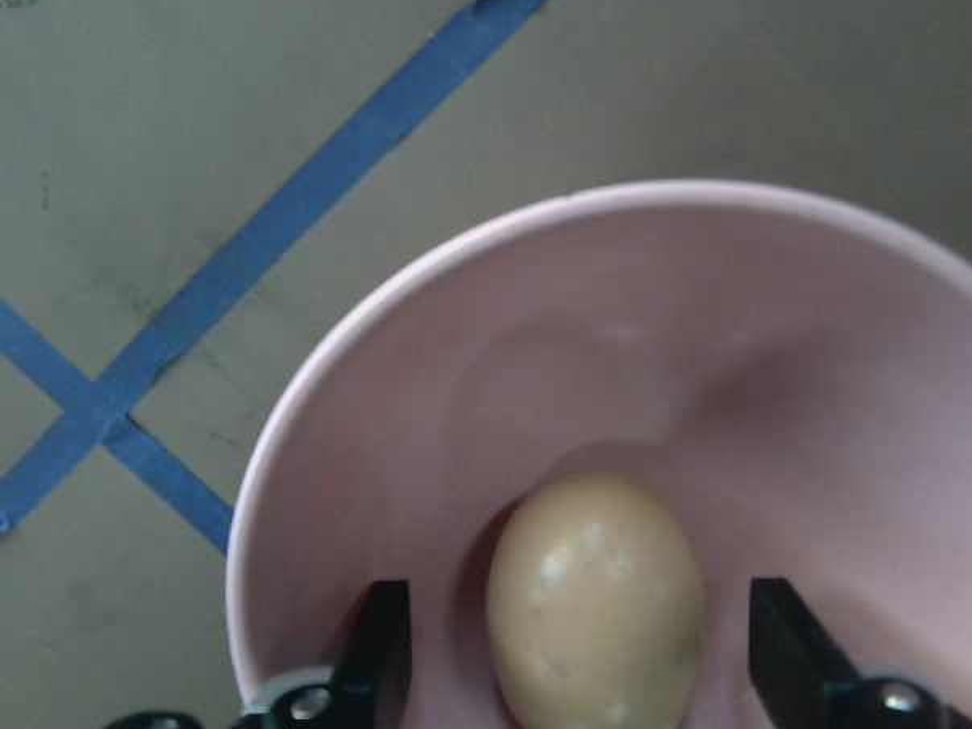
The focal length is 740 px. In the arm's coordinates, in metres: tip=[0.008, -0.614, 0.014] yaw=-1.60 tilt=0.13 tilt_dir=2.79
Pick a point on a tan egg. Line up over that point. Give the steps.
Tan egg: pixel (596, 601)
Going straight down, the gripper lands at: (576, 612)
Offset right in the picture ≈ 0.002 m
Offset up in the picture ≈ 0.019 m
Picture right, in the arm's axes = (cos(yaw), sin(yaw)) = (cos(-1.60), sin(-1.60)) = (-0.029, -1.000)
Picture up, in the arm's axes = (-sin(yaw), cos(yaw)) = (1.000, -0.029)
Move = offset right × picture right + offset up × picture up = 0.002 × (-0.029, -1.000) + 0.019 × (1.000, -0.029) = (0.019, -0.003) m
Goal = tip + move = (0.008, -0.614) + (0.019, -0.003) = (0.027, -0.617) m
Distance to move = √(0.019² + (-0.003)²) = 0.019 m
Lined up before moving (within 0.02 m)? 0.019 < 0.02, so yes
